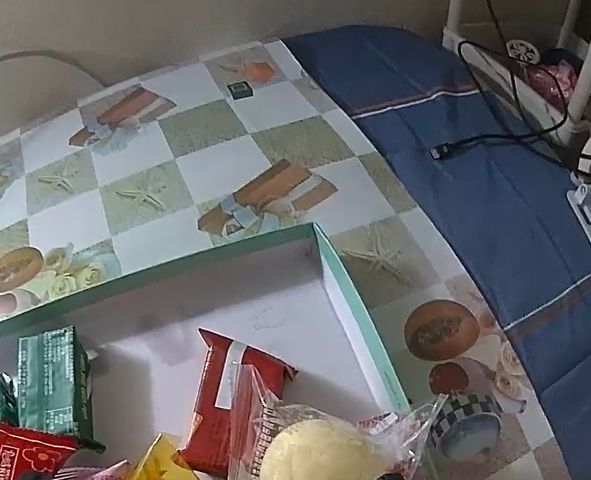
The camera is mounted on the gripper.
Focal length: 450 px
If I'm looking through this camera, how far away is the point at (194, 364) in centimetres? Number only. 24.2
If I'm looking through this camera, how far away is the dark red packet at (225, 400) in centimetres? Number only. 20.3
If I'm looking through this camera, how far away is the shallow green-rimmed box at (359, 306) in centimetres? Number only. 24.0
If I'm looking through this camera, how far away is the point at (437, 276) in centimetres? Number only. 28.6
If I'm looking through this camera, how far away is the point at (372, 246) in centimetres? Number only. 29.9
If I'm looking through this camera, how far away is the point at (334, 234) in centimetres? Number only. 30.5
